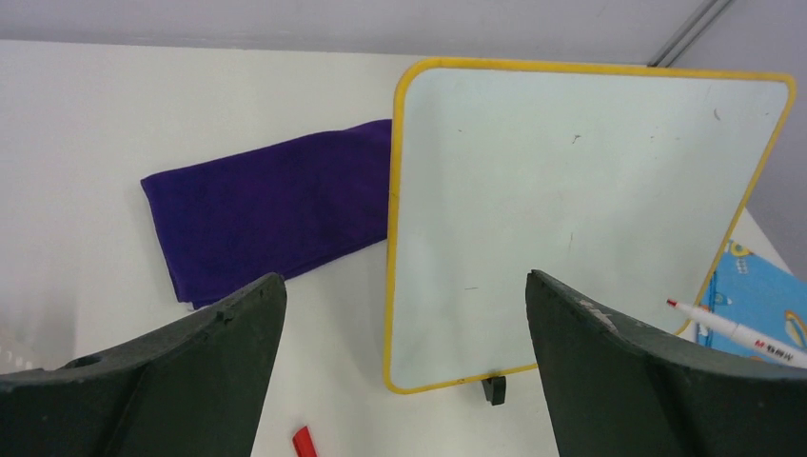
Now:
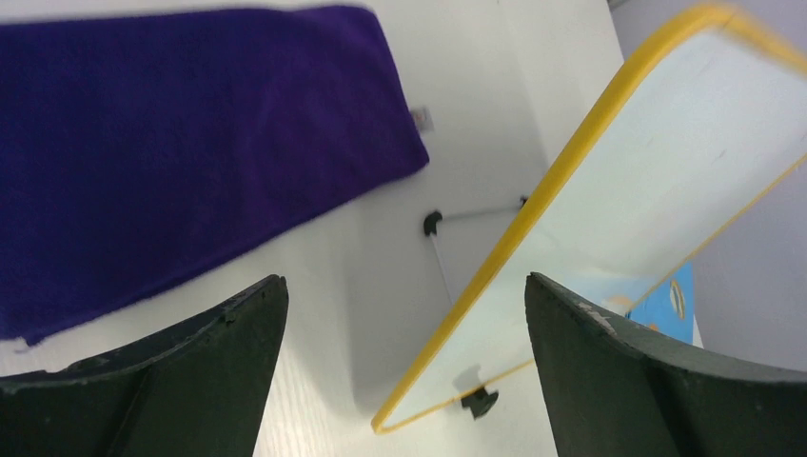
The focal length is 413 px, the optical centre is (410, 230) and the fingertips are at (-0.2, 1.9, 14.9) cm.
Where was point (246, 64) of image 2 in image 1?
[313, 162]
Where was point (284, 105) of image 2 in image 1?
[335, 182]
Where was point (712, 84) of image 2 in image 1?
[475, 92]
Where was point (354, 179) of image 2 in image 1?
[383, 225]
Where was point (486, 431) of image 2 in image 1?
[507, 416]
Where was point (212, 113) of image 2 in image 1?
[292, 191]
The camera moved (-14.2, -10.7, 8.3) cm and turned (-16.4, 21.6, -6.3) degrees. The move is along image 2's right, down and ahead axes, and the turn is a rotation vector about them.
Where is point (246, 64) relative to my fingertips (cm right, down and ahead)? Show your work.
Match in image 1: (313, 162)
Lens distortion: small
Without the rotation = (313, 162) rotated by (16.4, -21.6, 6.3) degrees = (117, -23)
Parallax in x = 117 - 246 = -129 px
Pixels from centre = 117 - 410 = -293 px
Depth = (focal length * move right - pixels from centre * move ahead) / parallax = (413 * (-14.2) - (-293) * 8.3) / (-129) = (-5864.6 - (-2431.9)) / (-129) = -3432.7 / (-129) = 26.6 cm
Right of the camera ≈ -10.7 cm
Down from the camera ≈ -10.8 cm
Offset = (right, down, depth) - fingertips = (-10.7, -10.8, 26.6) - (-0.2, 1.9, 14.9) = (-10.5, -12.7, 11.7) cm
Between the fingers? no
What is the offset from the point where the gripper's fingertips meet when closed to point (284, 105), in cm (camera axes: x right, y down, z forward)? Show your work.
Match in image 1: (335, 182)
Lens distortion: small
Without the rotation = (335, 182) rotated by (16.4, -21.6, 6.3) degrees = (151, 13)
Parallax in x = 151 - 284 = -133 px
Pixels from centre = 151 - 410 = -259 px
Depth = (focal length * move right - pixels from centre * move ahead) / parallax = (413 * (-14.2) - (-259) * 8.3) / (-133) = (-5864.6 - (-2149.7)) / (-133) = -3714.9 / (-133) = 27.9 cm
Right of the camera = (x - centre x) * depth / focal length = (284 - 410) * 27.9 / 413 = -8.5 cm
Down from the camera = (y - centre y) * depth / focal length = (105 - 230) * 27.9 / 413 = -8.4 cm
Offset = (right, down, depth) - fingertips = (-8.5, -8.4, 27.9) - (-0.2, 1.9, 14.9) = (-8.3, -10.3, 13.0) cm
Between the fingers? no
